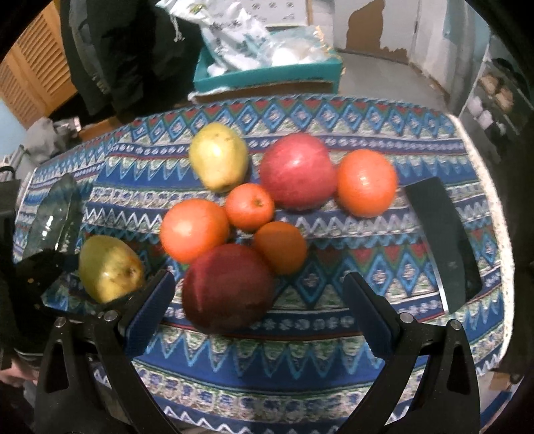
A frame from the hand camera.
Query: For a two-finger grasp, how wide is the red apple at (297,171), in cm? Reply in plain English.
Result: Roughly 6.3 centimetres.
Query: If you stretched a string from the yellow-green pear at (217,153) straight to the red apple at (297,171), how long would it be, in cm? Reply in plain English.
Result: 7.9 centimetres or so.
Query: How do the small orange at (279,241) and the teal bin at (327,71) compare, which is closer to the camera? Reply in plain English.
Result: I'd say the small orange.
